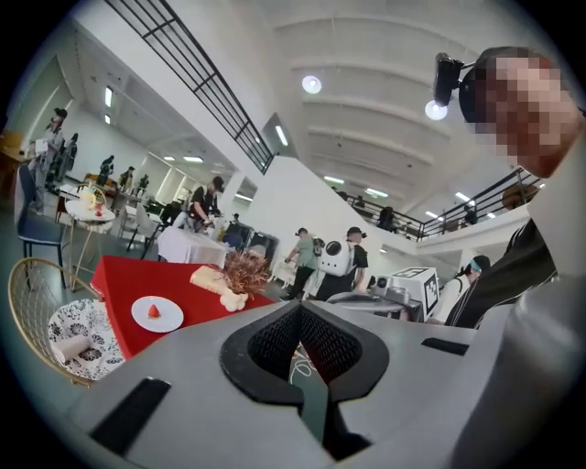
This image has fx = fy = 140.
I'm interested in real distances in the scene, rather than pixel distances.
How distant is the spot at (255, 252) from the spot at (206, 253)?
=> about 1.09 m
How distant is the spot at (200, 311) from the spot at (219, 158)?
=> about 3.90 m
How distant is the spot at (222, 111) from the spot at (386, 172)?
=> about 6.54 m
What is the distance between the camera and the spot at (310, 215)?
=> about 3.55 m
